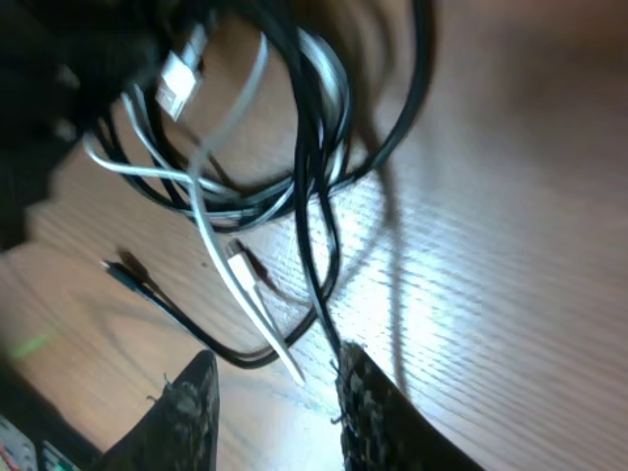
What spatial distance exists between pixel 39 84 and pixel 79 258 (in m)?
0.188

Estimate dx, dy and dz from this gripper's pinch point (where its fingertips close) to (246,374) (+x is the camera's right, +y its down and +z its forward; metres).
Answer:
(-0.028, 0.044, 0.142)

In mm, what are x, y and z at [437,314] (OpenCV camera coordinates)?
(48, 31, 174)

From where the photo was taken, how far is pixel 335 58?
0.152 meters

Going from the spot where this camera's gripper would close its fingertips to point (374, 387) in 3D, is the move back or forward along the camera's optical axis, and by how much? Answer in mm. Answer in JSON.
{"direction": "back", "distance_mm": 22}

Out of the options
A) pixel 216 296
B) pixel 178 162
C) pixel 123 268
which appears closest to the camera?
pixel 178 162

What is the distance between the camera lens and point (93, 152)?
22.2 cm

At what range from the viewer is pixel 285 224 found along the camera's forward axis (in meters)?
0.189

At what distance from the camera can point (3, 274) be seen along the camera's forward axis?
32.2cm

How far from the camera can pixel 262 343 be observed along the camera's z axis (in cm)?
22.1

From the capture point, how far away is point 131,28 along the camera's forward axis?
149 mm

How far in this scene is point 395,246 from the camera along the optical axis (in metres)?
0.171

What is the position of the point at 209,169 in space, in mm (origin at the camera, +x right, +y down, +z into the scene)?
(-49, -31, 195)

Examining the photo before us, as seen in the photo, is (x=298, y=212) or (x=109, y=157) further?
(x=109, y=157)

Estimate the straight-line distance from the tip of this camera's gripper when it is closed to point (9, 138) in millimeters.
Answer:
91

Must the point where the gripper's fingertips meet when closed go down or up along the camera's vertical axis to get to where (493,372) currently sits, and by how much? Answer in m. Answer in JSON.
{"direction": "down", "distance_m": 0.019}

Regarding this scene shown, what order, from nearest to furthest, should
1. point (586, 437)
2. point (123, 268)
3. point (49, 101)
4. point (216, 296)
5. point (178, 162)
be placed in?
point (49, 101) < point (586, 437) < point (178, 162) < point (216, 296) < point (123, 268)

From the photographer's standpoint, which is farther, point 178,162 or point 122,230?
point 122,230

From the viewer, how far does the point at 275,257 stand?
198 millimetres

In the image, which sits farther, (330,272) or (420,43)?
(330,272)

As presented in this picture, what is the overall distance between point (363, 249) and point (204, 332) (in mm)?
114

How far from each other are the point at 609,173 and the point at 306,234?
0.103m

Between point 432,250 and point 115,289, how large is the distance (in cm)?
20.0

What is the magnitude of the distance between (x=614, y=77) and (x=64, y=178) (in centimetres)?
26.3

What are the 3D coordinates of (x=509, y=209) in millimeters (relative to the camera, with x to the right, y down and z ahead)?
(65, -9, 149)

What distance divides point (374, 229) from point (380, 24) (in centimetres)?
7.4

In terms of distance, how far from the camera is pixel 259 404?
24.0cm
